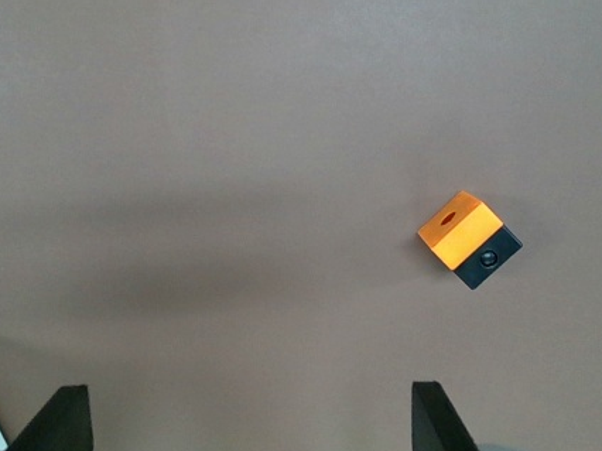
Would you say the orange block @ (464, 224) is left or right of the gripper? The orange block @ (464, 224)? right.
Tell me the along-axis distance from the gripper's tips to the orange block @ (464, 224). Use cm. Around 38.9 cm forward.
